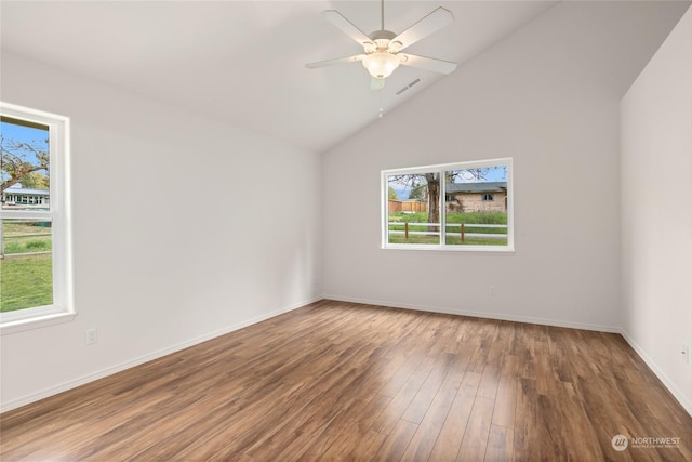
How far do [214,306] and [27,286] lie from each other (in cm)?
166

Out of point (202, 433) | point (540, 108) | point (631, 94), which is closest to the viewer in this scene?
point (202, 433)

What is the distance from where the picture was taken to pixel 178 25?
8.18ft

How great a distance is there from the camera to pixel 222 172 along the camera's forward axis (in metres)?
3.89

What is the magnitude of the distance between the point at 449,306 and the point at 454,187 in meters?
1.76

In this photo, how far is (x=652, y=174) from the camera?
287 cm

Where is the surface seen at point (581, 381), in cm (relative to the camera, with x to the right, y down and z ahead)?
(193, 123, 267)

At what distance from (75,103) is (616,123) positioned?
5473 mm

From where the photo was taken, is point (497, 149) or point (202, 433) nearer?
point (202, 433)

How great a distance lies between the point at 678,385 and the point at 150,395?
3.92 metres

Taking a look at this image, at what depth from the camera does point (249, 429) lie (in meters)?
2.07

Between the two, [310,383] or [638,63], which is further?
[638,63]

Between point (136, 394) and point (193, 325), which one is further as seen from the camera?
point (193, 325)

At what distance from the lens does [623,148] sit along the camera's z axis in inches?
145

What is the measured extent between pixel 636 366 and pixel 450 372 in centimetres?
170

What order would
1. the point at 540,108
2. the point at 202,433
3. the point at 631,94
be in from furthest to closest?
the point at 540,108 > the point at 631,94 > the point at 202,433

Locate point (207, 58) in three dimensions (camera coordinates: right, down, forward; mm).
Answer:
(-1240, -1534, 2912)

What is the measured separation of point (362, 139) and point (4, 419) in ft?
16.3

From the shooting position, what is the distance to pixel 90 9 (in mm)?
2154

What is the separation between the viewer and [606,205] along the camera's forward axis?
3.88 m

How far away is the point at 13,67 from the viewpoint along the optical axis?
90.6 inches

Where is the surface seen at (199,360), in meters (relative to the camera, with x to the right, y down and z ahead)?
(-1.41, 1.25, 3.15)

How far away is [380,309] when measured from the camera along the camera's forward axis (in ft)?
16.5
